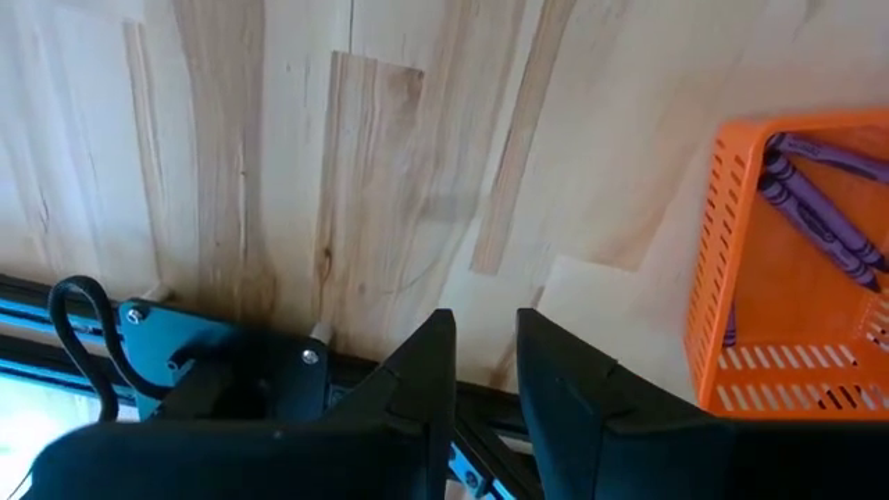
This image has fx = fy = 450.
**Determine the axial distance between the fingertips and the orange basket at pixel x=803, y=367.
Options: 16.4 inches | 6.7 inches | 10.5 inches | 4.3 inches**
4.3 inches

**State whether the orange basket appears left or right of the gripper.
Options: right | left**
right

**What's the left-right and up-down distance between where the gripper is pointing and the purple crayon at pixel x=782, y=200?
Options: 5.8 inches right / 0.3 inches up | 5.8 inches left / 0.3 inches up**
5.8 inches right / 0.3 inches up

**How far forward until the jaws are level with the purple crayon at pixel x=782, y=200?
Options: 2.6 inches | 1.6 inches | 7.0 inches | 4.3 inches**
4.3 inches

